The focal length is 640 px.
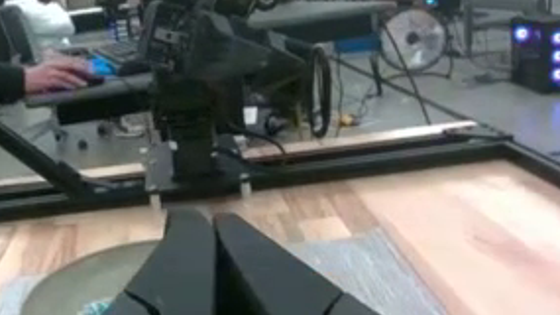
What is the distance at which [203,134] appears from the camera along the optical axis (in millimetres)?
751

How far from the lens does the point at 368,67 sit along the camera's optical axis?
490.9 centimetres

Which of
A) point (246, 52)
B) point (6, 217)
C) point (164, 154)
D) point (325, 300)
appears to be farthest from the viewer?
point (164, 154)

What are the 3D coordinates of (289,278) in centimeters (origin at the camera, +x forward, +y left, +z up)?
(8.1, -0.1, -1.5)

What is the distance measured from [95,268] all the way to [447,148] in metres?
0.47

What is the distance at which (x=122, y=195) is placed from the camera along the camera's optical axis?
0.74 m

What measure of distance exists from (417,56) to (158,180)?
440.2cm

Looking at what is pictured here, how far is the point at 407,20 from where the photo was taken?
489.4 cm

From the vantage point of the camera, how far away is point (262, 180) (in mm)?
771

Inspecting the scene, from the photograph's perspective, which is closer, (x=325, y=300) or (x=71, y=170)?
(x=325, y=300)

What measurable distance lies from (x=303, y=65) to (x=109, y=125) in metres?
0.74

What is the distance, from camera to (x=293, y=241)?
62.9cm

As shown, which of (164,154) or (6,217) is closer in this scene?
(6,217)

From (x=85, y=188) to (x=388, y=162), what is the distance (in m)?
0.36

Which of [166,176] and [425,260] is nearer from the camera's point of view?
[425,260]

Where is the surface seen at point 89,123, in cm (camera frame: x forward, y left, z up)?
(120.4, 37.4, 6.7)

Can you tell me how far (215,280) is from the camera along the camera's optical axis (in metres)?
0.08

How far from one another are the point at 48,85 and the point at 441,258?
83.4 centimetres

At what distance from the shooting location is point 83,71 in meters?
1.21

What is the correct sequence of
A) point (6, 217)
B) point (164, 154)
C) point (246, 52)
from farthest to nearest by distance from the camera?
point (164, 154) > point (6, 217) > point (246, 52)

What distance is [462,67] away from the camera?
16.080 feet

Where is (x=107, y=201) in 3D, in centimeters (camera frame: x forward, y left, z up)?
(74.3, 20.7, -5.4)
